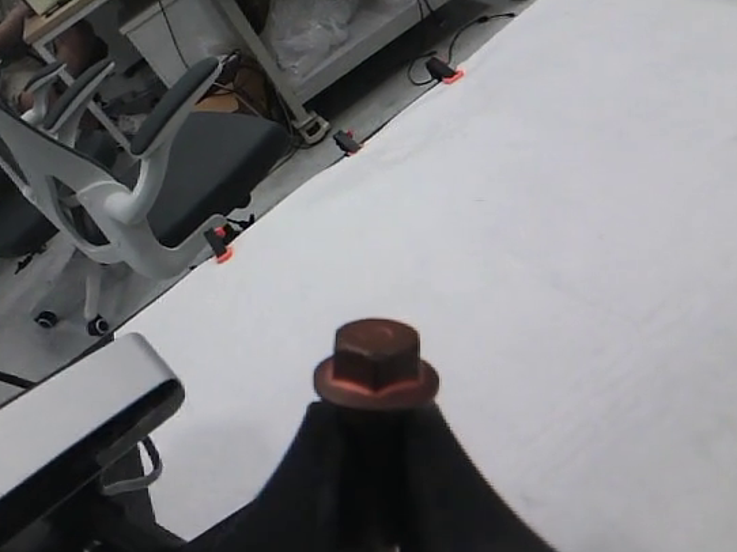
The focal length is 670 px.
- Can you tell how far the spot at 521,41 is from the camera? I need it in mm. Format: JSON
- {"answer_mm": 663}
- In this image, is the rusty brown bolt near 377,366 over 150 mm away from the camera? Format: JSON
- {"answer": false}
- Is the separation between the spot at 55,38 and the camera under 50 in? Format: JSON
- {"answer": false}
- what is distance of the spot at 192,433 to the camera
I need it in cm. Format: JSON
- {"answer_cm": 49.8}
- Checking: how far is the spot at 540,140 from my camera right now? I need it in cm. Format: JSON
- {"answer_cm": 53.7}
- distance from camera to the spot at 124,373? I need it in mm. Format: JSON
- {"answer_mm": 188}
